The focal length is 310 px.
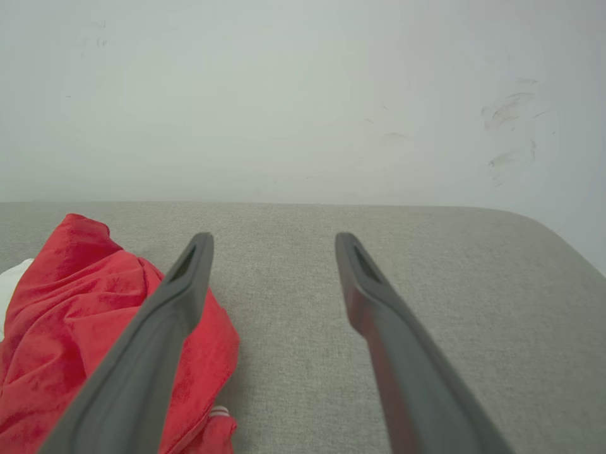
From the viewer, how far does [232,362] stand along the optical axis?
214mm

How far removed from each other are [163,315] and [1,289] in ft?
1.184

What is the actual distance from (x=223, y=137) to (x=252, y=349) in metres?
0.466

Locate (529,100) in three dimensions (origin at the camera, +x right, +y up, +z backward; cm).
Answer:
(40.0, 22.4, -56.9)

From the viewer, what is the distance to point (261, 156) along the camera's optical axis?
633 mm

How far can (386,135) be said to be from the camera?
1.992ft

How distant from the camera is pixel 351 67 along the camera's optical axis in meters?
0.545

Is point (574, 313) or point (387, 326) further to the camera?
point (574, 313)

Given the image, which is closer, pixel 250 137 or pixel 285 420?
pixel 285 420

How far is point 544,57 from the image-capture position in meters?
0.533

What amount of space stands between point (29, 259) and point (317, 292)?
359 millimetres

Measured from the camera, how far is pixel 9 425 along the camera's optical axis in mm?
157

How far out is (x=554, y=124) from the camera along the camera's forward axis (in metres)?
0.590

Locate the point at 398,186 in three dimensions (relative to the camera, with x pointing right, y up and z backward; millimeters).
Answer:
(195, 84, -662)

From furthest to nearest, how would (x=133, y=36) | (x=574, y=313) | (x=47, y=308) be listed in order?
1. (x=133, y=36)
2. (x=574, y=313)
3. (x=47, y=308)

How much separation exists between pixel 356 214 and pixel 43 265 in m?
0.392

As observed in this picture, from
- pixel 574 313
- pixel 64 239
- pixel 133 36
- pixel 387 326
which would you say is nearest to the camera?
pixel 387 326

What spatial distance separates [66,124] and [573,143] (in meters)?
1.015

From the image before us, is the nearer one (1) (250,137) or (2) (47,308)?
(2) (47,308)

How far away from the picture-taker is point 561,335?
0.300 metres

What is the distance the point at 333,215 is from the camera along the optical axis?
18.64 inches

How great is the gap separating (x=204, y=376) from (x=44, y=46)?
2.302 feet

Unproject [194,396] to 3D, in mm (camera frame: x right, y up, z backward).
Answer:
(-69, -108, -188)
